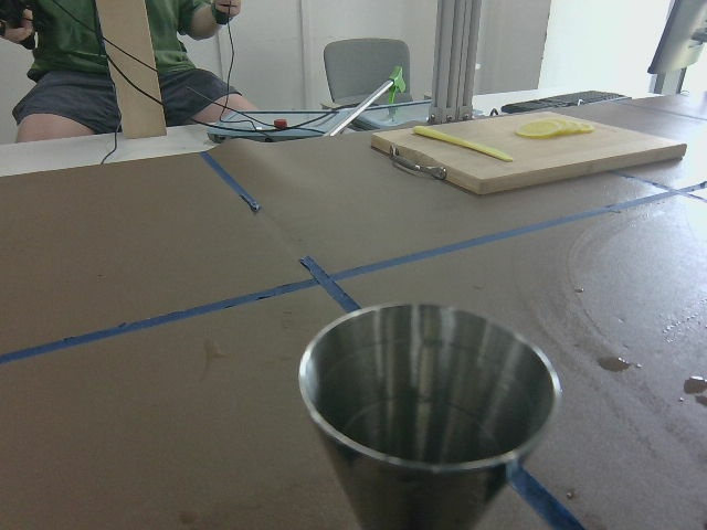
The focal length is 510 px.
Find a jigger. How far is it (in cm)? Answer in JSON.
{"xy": [428, 398], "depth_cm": 15.2}
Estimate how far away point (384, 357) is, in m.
0.15
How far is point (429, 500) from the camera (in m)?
0.11
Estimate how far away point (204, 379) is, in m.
0.27
